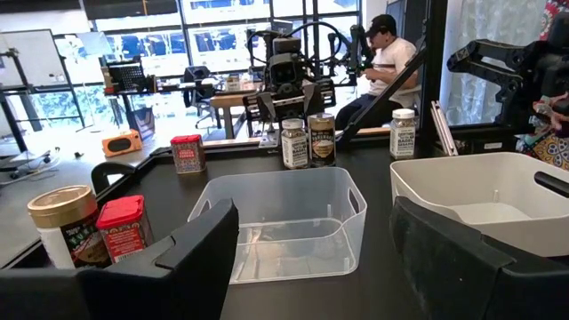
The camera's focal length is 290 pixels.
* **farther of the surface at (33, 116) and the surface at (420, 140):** the surface at (33, 116)
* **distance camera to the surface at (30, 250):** 402 millimeters
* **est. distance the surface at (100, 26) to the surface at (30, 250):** 3759 millimeters
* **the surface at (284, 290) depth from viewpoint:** 327 millimeters
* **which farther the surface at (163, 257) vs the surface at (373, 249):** the surface at (373, 249)
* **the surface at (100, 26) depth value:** 3249 millimeters
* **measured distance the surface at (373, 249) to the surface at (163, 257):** 360 millimeters
